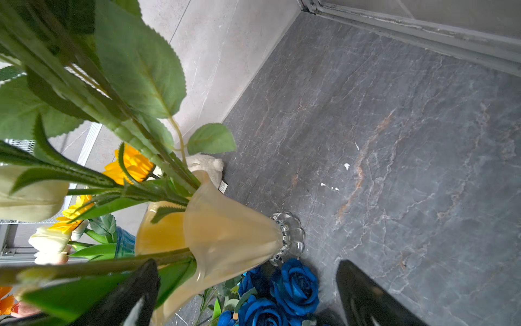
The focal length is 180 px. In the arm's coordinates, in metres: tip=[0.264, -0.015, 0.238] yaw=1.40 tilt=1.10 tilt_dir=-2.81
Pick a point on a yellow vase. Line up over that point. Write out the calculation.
Yellow vase: pixel (230, 237)
Spot straight below the gripper: (367, 261)
Gap right in the image ≈ -0.080 m
Gap up in the image ≈ 0.022 m
Image right, in the arm's axes = (cos(yaw), sin(yaw)) = (cos(1.40), sin(1.40)) = (0.170, 0.985)
Image up, in the arm's axes = (-sin(yaw), cos(yaw)) = (-0.985, 0.170)
Move = gap right × image right + gap up × image up = -0.080 × (0.170, 0.985) + 0.022 × (-0.985, 0.170) = (-0.035, -0.075) m
Goal = tip + move = (0.264, -0.015) + (-0.035, -0.075) = (0.229, -0.090) m
Distance to move = √((-0.035)² + (-0.075)²) = 0.083 m
Lined up before moving (within 0.02 m)? 0.083 ≥ 0.02, so no
